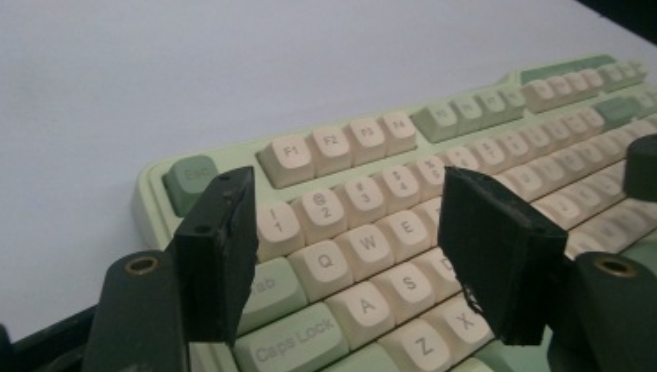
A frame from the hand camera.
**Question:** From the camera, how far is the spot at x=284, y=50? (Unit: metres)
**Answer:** 0.274 m

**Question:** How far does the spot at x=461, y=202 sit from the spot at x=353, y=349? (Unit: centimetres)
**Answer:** 5.6 cm

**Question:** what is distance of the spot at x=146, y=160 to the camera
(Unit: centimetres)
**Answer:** 18.2 cm

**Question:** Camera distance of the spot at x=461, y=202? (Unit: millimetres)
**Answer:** 96 mm

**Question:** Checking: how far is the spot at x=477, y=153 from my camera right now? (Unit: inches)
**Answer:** 7.3 in

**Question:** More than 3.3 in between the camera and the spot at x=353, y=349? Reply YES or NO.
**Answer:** YES

